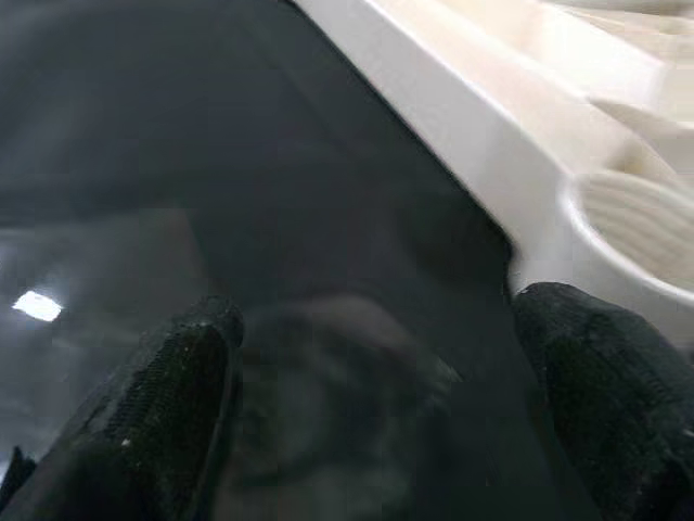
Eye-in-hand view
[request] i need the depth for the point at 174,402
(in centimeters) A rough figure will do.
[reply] 7
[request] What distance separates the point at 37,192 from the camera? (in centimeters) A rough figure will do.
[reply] 14
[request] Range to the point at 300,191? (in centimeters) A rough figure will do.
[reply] 17
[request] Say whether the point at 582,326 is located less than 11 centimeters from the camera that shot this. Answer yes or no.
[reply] Yes
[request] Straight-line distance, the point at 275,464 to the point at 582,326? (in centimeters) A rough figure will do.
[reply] 7
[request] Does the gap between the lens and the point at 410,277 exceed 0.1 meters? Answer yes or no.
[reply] Yes
